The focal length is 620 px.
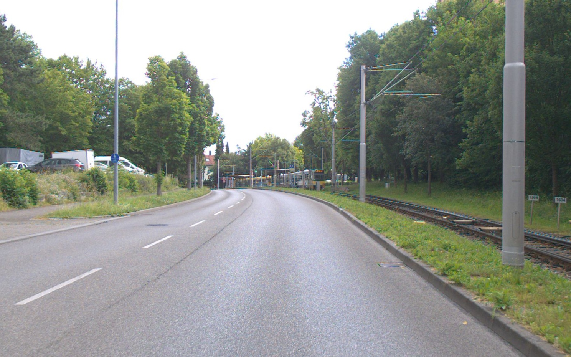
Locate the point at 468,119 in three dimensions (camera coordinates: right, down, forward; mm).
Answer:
(13164, -4047, 45091)

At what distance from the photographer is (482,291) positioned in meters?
7.68

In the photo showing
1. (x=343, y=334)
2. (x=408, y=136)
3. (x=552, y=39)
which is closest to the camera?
(x=343, y=334)

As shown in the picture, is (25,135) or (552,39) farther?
(25,135)

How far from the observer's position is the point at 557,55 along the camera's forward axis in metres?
28.0

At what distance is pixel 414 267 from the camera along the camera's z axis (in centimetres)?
1082

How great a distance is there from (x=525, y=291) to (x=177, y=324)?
161 inches

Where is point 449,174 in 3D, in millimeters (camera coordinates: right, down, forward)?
(15218, -374, 57810)

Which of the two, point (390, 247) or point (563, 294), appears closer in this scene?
point (563, 294)

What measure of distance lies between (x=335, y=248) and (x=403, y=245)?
151 cm

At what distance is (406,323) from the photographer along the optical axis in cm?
672

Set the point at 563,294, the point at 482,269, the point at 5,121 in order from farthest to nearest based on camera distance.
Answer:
the point at 5,121, the point at 482,269, the point at 563,294

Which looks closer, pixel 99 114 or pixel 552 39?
pixel 552 39

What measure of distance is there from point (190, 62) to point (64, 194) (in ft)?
70.9

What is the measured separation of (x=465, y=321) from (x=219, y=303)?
9.36 feet

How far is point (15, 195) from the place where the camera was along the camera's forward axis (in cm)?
2553

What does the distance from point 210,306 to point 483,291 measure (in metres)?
3.34

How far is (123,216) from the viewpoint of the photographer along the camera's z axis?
24.2 metres

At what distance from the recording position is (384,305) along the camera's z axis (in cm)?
760

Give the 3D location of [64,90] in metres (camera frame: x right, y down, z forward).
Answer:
(-25.74, -9.73, 71.48)

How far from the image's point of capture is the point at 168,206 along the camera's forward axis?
107 feet

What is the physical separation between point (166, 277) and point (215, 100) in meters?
56.4

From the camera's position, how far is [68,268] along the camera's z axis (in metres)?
10.3
